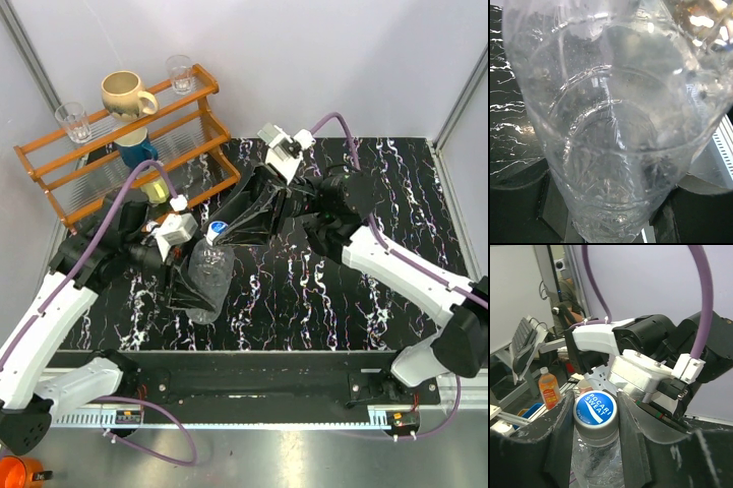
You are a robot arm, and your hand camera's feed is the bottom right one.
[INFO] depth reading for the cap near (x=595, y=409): 12.4 centimetres
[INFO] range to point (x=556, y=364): 270.6 centimetres
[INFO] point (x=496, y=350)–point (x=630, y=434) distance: 234.4 centimetres
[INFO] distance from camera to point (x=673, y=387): 15.1 centimetres
